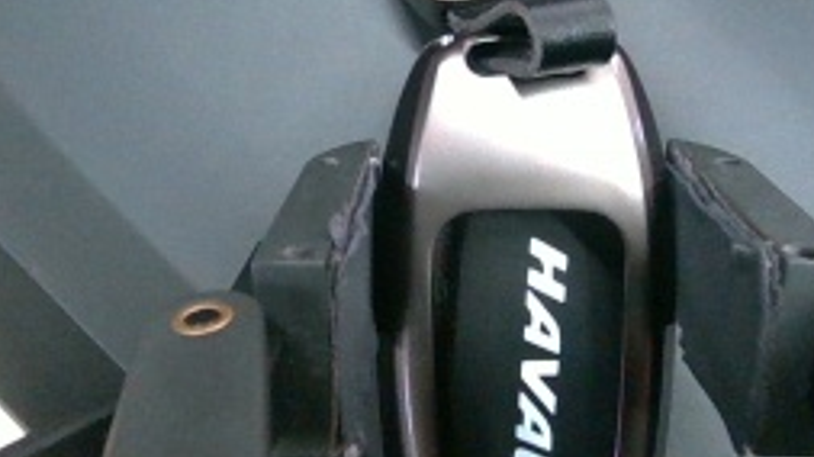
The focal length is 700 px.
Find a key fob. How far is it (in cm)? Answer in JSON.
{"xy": [522, 317], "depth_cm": 8.2}
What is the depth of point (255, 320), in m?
0.065
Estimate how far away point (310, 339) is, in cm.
6.7
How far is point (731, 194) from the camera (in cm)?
7.9
